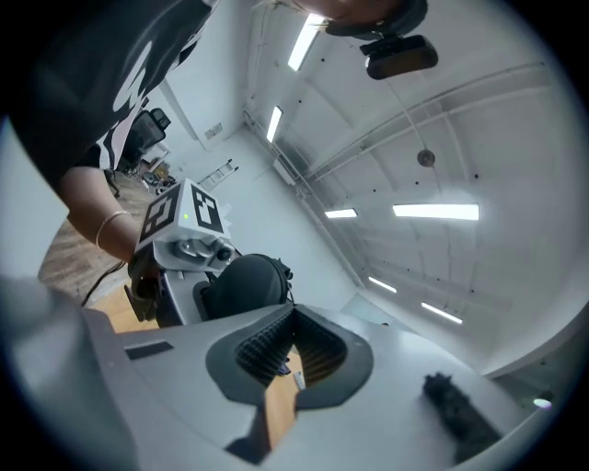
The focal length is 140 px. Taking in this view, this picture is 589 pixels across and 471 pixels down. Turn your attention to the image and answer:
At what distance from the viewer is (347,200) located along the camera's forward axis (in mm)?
4012

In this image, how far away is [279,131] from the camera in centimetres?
359.3

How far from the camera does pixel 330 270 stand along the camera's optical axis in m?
5.509

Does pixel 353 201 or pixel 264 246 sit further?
pixel 264 246

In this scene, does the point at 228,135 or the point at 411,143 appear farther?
the point at 228,135

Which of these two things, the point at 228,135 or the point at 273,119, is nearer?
the point at 273,119

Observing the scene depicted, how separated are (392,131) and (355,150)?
2.943ft

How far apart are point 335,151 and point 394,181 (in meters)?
1.379

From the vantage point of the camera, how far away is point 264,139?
396.3cm

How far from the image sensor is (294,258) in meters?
4.952

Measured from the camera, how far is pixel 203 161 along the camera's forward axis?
3.678m

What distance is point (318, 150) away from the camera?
10.493 ft

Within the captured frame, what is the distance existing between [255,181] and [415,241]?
16.315 feet

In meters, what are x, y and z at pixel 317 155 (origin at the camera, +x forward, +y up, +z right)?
(3.409, 2.126, 0.553)

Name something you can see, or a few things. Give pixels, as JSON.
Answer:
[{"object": "case", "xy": [244, 285]}]

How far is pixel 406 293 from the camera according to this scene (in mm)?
4473

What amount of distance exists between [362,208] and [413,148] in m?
2.262

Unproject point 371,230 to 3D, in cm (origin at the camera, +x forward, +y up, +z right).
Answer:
(413.1, 14.3, 240.3)
